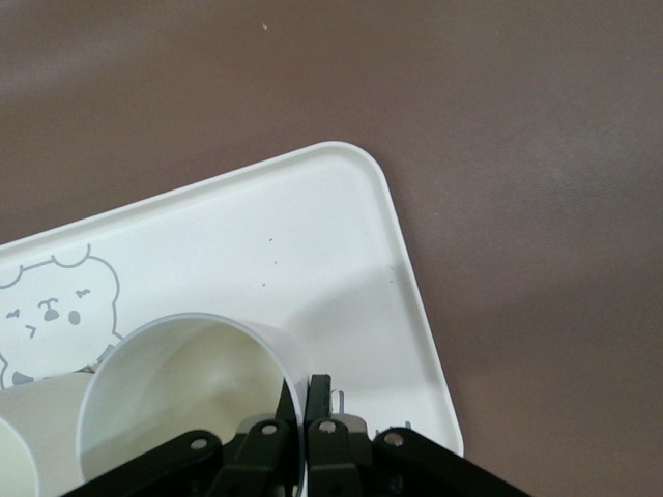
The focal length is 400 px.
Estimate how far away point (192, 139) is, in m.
0.263
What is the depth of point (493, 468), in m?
0.244
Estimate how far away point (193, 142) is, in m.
0.263
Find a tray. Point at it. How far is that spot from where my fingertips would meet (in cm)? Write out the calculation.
Where the fingertips would meet: at (307, 396), depth ~ 16.4 cm
Tray: at (286, 242), depth ~ 25.4 cm
Ahead = object depth - fingertip depth = 25.4 - 16.4 = 9.0 cm
Right of the fingertips ~ -1.9 cm
Down from the fingertips ~ -6.4 cm
Total distance = sqrt(ahead**2 + right**2 + down**2) = sqrt(9.0**2 + (-1.9)**2 + (-6.4)**2) = 11.2 cm
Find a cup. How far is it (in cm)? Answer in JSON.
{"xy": [190, 372], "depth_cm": 19.6}
